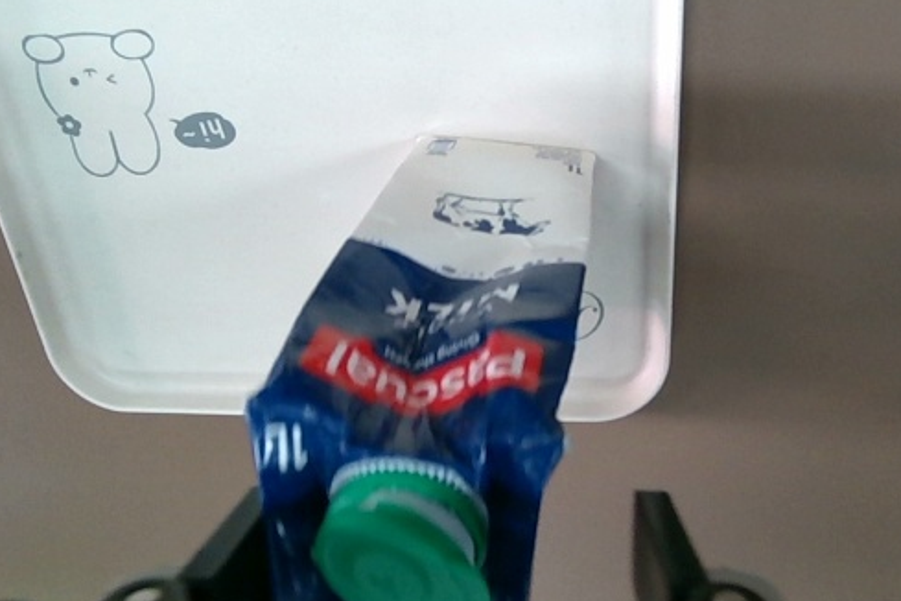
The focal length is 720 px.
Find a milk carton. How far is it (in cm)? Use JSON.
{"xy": [426, 367], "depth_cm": 13.9}
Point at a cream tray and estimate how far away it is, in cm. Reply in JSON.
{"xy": [288, 56], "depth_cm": 29.7}
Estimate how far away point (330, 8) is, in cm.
28.7
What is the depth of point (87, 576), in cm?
43.0
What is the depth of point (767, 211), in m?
0.30
